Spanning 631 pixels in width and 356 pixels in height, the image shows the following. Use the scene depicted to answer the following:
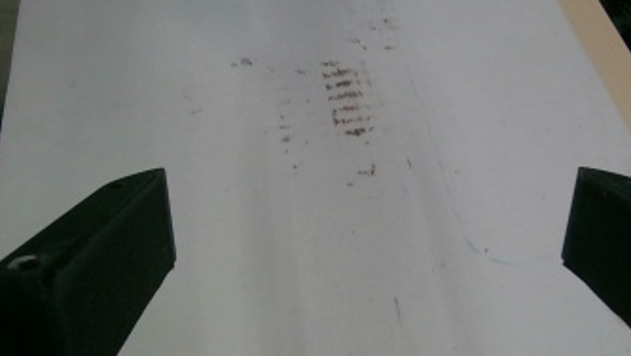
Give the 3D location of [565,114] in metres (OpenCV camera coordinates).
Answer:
(0.227, -0.058, 0.361)

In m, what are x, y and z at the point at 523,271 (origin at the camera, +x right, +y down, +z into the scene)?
(0.151, 0.068, 0.294)

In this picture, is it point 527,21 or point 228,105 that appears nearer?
point 228,105

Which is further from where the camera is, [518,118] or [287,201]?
[518,118]

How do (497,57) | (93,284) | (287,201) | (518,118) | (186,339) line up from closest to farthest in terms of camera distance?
1. (93,284)
2. (186,339)
3. (287,201)
4. (518,118)
5. (497,57)

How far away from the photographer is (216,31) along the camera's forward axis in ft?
1.089

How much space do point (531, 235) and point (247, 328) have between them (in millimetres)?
216

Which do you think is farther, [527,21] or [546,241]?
[527,21]

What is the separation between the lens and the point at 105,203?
0.077 m

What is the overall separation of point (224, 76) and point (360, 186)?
0.134 m

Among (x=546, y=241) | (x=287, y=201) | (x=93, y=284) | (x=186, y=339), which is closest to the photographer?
(x=93, y=284)

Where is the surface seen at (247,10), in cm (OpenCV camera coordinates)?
(-5.8, -14.3, 34.5)

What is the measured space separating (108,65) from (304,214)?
0.595 ft

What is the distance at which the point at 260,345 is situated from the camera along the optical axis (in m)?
0.248

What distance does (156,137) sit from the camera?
11.34 inches

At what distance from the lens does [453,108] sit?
342mm

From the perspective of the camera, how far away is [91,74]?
11.76 inches

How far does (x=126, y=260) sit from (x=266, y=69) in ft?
0.883

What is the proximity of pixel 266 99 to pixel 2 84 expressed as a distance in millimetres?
289

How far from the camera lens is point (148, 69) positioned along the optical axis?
308mm

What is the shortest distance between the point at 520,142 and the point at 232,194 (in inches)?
9.42

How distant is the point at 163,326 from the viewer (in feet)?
0.799

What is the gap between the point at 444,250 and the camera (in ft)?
0.951
